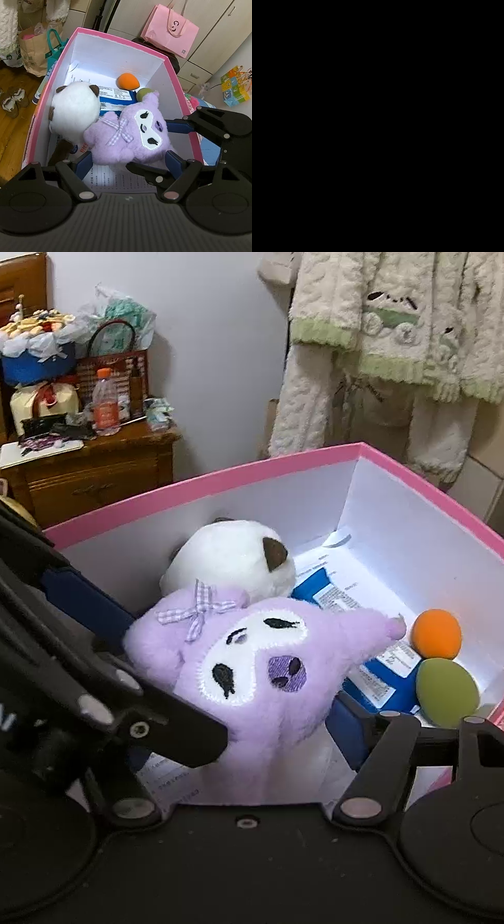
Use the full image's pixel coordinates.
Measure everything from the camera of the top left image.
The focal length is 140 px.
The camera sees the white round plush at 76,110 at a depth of 17.2 cm.
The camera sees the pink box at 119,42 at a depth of 25.4 cm.
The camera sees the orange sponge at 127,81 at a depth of 30.9 cm.
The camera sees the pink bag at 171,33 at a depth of 72.7 cm.
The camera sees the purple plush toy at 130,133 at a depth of 15.5 cm.
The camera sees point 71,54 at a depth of 26.8 cm.
